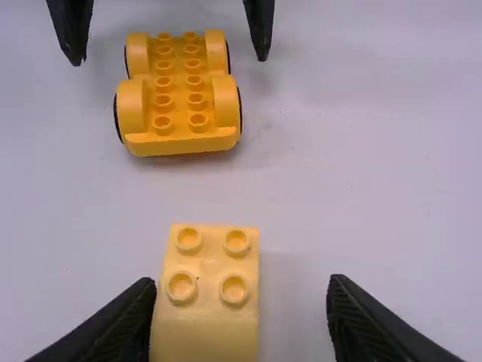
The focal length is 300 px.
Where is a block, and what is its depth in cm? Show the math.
Pixel: (210, 264)
Edge pixels: (157, 292), (258, 292)
Span in pixels = 258 − 157 = 101 px
True span ≈ 3.0 cm
Depth = focal length × true span / span in pixels = 300 × 3.0 / 101 = 8.9 cm
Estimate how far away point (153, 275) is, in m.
0.115
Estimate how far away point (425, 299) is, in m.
0.114
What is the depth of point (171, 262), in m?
0.093
